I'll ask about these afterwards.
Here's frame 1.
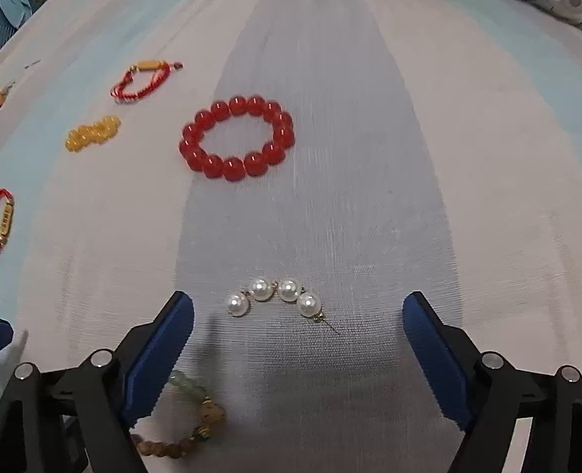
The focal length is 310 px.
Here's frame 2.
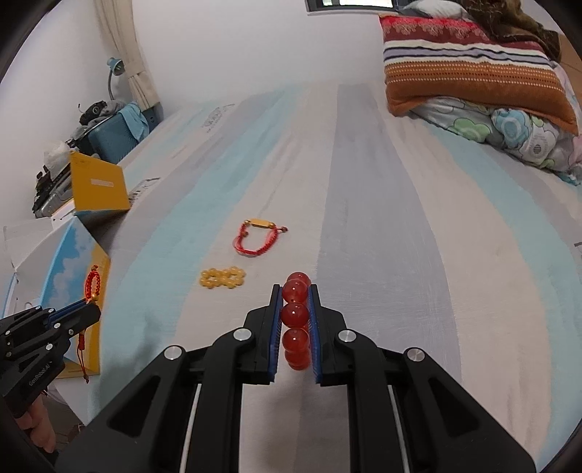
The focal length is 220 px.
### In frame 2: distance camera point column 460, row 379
~13.2 cm

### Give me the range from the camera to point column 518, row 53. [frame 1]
~23.0 cm

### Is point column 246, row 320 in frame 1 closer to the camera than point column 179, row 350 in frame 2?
no

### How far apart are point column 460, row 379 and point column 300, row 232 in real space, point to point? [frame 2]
~25.5 cm

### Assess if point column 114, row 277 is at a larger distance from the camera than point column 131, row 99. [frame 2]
no

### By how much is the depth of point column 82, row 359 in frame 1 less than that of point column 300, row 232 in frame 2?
15.2 cm

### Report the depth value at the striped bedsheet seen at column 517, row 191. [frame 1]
~15.6 cm

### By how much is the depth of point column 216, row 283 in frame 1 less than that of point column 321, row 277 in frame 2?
8.5 cm

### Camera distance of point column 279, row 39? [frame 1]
~25.3 cm

